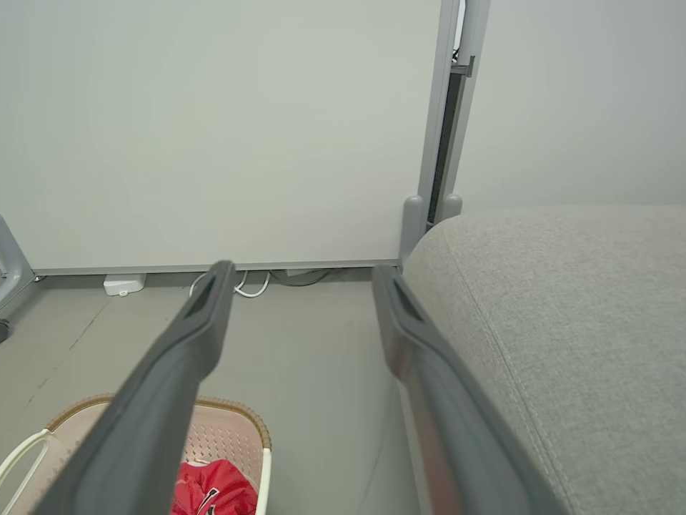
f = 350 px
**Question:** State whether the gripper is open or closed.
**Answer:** Open

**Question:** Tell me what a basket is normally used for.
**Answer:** Holding or carrying things

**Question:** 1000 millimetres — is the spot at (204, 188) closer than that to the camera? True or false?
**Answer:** True

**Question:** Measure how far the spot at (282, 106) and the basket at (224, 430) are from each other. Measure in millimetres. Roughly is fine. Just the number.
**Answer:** 539

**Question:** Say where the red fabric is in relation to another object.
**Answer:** The red fabric is in the basket.

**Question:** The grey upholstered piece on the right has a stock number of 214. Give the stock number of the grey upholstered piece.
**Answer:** The stock number of the grey upholstered piece is 214.

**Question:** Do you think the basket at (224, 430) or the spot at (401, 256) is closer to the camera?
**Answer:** basket at (224, 430)

